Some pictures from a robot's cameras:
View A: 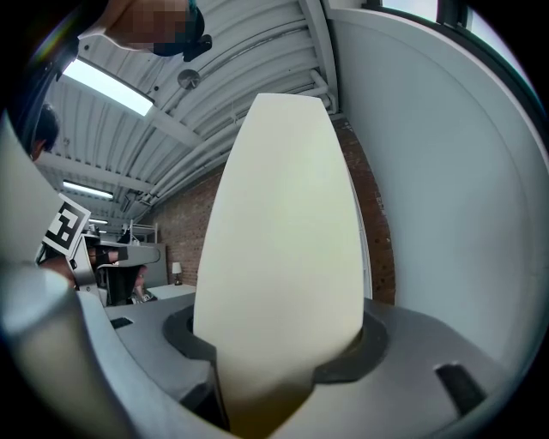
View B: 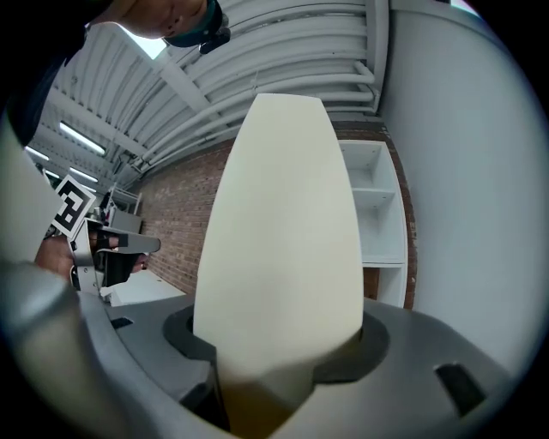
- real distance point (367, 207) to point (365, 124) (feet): 3.3
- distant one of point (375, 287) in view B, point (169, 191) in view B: point (169, 191) in view B
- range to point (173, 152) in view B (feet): 5.2
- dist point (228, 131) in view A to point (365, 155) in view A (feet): 5.0
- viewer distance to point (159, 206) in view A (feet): 8.5
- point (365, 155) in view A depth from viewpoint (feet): 3.6
